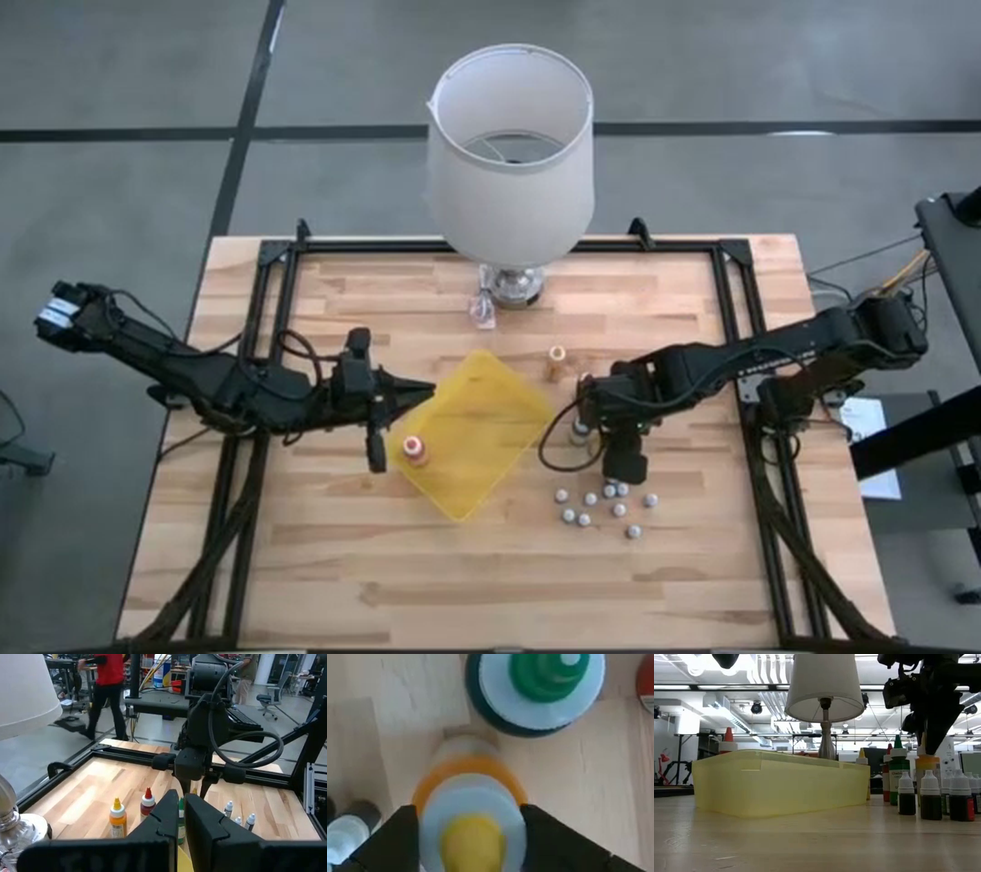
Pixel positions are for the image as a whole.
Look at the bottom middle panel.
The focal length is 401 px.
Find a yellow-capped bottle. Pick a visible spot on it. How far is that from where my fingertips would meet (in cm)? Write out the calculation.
Where the fingertips would meet: at (475, 827), depth ~ 10.9 cm
Yellow-capped bottle: at (471, 829), depth ~ 9.0 cm
Forward = object depth - fingertip depth = 9.0 - 10.9 = -1.9 cm
Right of the fingertips ~ -0.3 cm
Down from the fingertips ~ -0.3 cm
Straight-line distance = sqrt(forward**2 + right**2 + down**2) = sqrt((-1.9)**2 + (-0.3)**2 + (-0.3)**2) = 1.9 cm
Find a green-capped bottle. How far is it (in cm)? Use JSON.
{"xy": [538, 669], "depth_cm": 8.1}
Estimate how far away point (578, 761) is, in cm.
18.3
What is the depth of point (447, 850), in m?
0.089
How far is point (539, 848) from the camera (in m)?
0.091
